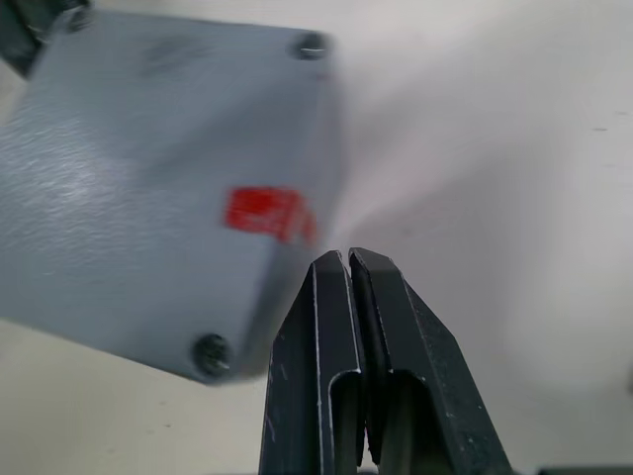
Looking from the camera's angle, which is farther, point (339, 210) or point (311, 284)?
point (339, 210)

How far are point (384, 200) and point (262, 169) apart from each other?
0.195ft

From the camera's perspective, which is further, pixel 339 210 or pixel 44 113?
pixel 339 210

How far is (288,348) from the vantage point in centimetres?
6.3

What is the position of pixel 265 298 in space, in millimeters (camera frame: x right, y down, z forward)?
(-10, 14, 81)

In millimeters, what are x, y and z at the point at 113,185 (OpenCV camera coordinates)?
(-46, -10, 89)

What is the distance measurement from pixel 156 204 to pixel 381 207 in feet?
0.246

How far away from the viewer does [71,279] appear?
3.27 inches

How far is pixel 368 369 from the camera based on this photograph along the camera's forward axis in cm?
6.5

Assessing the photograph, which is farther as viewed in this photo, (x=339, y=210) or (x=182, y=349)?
(x=339, y=210)

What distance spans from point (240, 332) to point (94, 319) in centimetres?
3.2

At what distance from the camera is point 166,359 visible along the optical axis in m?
0.077

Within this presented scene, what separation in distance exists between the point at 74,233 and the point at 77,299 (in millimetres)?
15

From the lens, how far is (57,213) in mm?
88

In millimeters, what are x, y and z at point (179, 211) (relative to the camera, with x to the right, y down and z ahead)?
(-30, -4, 86)

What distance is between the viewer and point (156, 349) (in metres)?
0.077

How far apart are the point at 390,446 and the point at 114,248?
0.068 m

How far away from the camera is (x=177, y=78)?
0.321 feet

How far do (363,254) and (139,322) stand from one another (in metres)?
0.048

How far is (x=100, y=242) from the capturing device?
0.085 meters

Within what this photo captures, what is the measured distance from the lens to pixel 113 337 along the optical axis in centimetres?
7.9
